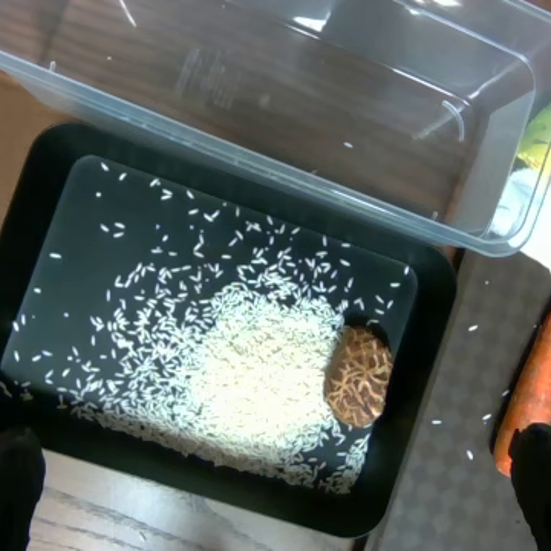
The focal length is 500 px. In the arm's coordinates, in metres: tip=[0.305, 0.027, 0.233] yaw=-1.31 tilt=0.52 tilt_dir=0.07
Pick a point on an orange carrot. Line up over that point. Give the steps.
Orange carrot: at (539, 383)
Going straight down, the gripper lands at: (240, 344)
Error right in the picture ≈ 0.199 m
Error up in the picture ≈ -0.024 m
Picture right, in the arm's axes = (cos(yaw), sin(yaw)) = (cos(-1.31), sin(-1.31)) = (0.258, -0.966)
Picture up, in the arm's axes = (-sin(yaw), cos(yaw)) = (0.966, 0.258)
Move = error right · picture right + error up · picture up = 0.199 · (0.258, -0.966) + (-0.024) · (0.966, 0.258) = (0.028, -0.198) m
Goal = tip + move = (0.305, 0.027) + (0.028, -0.198) = (0.333, -0.171) m
Distance to move = √(0.028² + (-0.198)²) = 0.200 m
Already lined up (within 0.02 m)? 0.200 ≥ 0.02, so no
